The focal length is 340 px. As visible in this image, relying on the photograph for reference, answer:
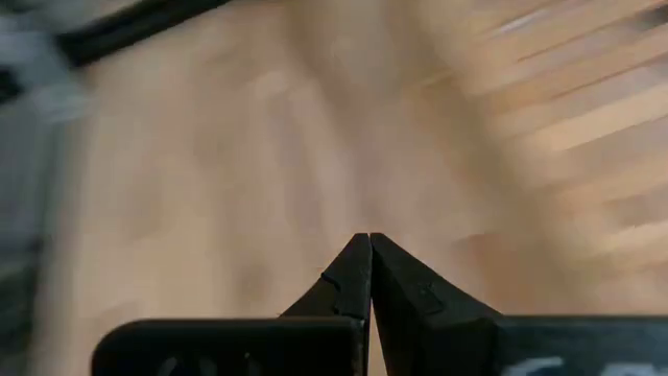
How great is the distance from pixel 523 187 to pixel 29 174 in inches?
26.31

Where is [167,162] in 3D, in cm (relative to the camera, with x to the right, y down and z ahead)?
(-22.7, -3.4, 44.2)

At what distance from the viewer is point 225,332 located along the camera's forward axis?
1.36 inches

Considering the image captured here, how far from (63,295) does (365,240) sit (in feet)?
1.53

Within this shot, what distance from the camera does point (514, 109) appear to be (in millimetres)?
343

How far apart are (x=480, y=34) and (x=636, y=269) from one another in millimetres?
278

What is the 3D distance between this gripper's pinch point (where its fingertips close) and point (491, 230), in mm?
232

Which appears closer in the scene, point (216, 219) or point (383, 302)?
point (383, 302)

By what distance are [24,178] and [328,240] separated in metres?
0.50

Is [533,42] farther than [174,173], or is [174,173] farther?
[174,173]

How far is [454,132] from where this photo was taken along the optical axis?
1.149ft

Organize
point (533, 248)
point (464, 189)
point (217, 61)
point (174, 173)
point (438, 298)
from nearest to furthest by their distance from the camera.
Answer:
1. point (438, 298)
2. point (533, 248)
3. point (464, 189)
4. point (174, 173)
5. point (217, 61)

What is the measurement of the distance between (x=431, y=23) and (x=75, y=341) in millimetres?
549

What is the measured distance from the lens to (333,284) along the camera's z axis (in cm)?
7.0

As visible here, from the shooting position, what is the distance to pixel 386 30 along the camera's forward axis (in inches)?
16.85

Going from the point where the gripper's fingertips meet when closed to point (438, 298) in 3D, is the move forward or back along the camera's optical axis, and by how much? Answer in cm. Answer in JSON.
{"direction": "back", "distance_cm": 4.5}

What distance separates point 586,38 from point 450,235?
0.26 meters

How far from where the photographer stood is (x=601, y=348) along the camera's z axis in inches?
1.37

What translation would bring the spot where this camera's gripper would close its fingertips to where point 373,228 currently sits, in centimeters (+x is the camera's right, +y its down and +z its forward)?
(2.1, 2.1, 22.4)

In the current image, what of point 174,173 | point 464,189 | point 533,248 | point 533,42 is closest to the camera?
point 533,248

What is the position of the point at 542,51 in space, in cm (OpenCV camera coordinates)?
(21.5, -14.6, 35.9)

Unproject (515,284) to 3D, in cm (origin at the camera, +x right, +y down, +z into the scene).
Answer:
(14.5, 8.0, 28.1)

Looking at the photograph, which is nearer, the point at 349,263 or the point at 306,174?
the point at 349,263

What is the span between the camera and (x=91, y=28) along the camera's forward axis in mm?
587

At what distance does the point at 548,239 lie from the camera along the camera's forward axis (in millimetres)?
289

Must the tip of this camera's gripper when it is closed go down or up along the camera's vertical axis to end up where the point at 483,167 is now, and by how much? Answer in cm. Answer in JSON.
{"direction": "up", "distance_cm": 3.8}

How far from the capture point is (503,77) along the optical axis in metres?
0.36
